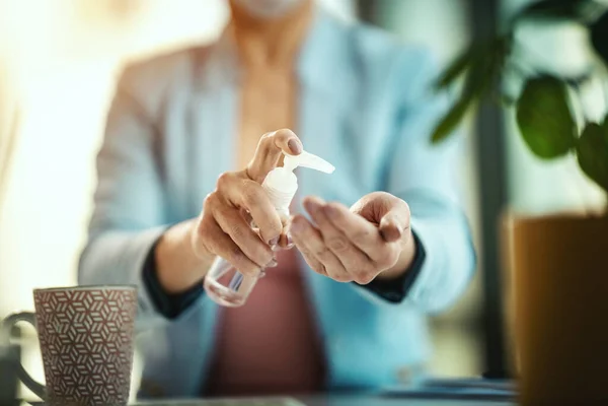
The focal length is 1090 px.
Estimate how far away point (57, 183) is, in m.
1.94
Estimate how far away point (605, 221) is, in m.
0.78
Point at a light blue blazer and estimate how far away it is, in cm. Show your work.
Location: (334, 126)
Edge pixels: (97, 190), (456, 193)
Span in pixels = √((456 - 97)² + (193 - 190)²) = 359 px
Actual span ≈ 48.0 cm
Depth = focal length · actual span / span in pixels = 1090 · 48.0 / 359 = 145.7 cm
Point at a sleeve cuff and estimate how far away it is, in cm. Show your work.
Location: (161, 295)
Edge pixels: (144, 262), (183, 311)
Span in pixels = √((183 - 144)² + (311 - 262)²) = 63 px
Actual span ≈ 6.2 cm
Depth = focal length · actual span / span in pixels = 1090 · 6.2 / 63 = 107.3 cm
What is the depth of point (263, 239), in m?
0.88
